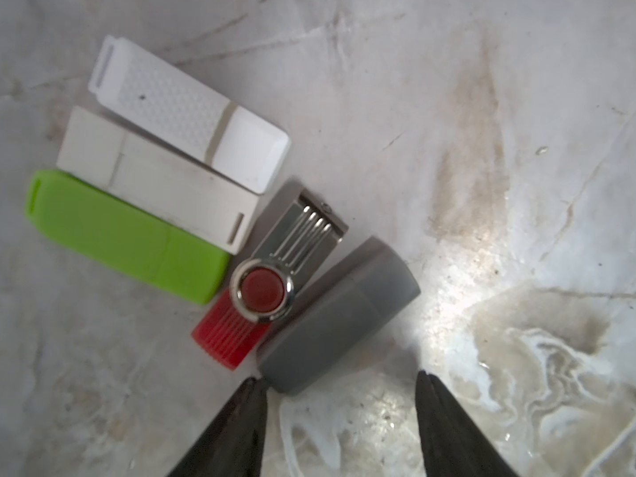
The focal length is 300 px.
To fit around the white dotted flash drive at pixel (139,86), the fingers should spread 16 millimeters.
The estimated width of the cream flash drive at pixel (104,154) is 16 millimeters.
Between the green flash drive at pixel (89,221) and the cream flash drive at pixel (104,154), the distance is 17 millimeters.
